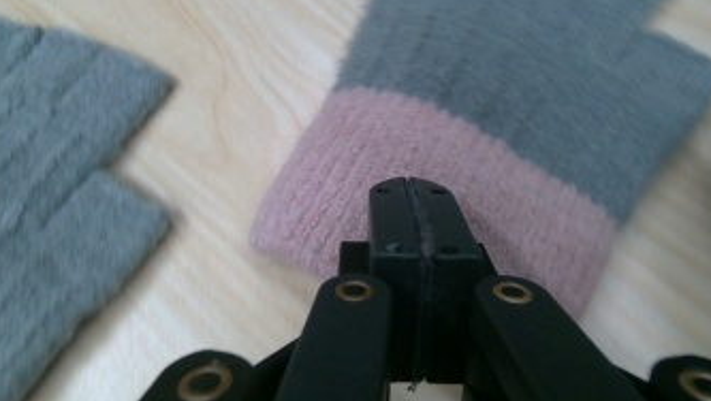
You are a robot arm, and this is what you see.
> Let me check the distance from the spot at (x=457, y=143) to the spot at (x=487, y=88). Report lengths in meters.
0.021 m.
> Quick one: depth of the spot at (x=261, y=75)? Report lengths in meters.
0.147 m.
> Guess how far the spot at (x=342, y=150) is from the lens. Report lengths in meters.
0.137 m.
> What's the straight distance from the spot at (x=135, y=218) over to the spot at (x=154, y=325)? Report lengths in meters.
0.030 m.
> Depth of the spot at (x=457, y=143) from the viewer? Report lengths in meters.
0.135 m.
